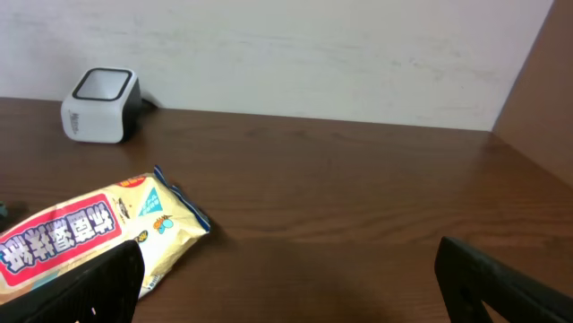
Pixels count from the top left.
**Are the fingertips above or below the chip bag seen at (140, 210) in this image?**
Below

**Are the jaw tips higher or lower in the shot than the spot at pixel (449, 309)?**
Higher

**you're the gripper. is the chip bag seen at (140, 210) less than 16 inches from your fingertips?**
Yes

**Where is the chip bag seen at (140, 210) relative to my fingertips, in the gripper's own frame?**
5.3 inches left, 3.3 inches down, 6.0 inches forward

